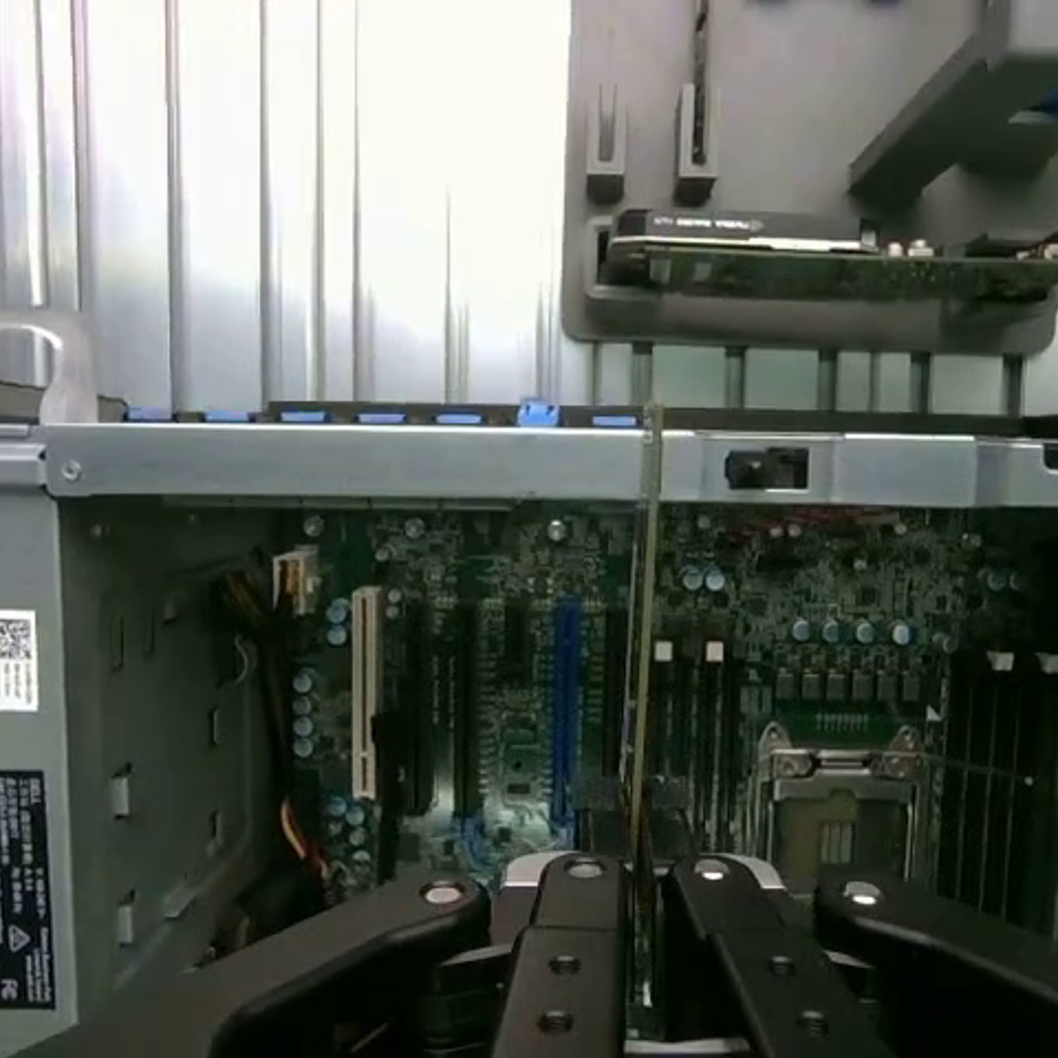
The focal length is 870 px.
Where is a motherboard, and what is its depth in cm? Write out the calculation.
Pixel: (472, 644)
Edges: (291, 706), (947, 684)
Apparent size = √((947 - 291)² + (706 - 684)²) = 656 px
True size ≈ 27.4 cm
Distance = focal length × true size / apparent size = 870 × 27.4 / 656 = 36.3 cm
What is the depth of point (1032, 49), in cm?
22.1
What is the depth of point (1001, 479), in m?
0.218
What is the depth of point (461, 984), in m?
0.096
